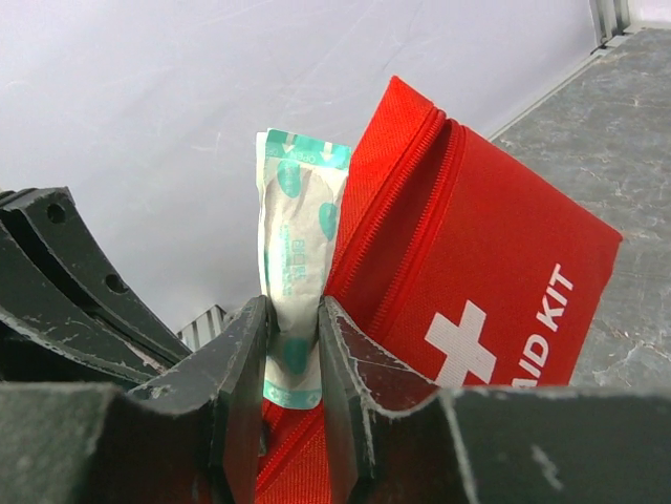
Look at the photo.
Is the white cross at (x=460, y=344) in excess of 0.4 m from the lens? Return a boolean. false
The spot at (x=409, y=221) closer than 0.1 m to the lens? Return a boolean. false
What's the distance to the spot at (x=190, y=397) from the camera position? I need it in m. approx. 0.069 m
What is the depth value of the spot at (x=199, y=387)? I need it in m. approx. 0.074 m
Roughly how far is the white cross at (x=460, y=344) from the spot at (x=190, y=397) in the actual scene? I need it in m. approx. 0.118 m
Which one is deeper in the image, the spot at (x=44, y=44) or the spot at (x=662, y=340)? the spot at (x=44, y=44)
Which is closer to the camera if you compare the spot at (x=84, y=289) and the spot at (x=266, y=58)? the spot at (x=84, y=289)
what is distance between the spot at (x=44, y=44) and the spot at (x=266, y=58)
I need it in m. approx. 0.247 m
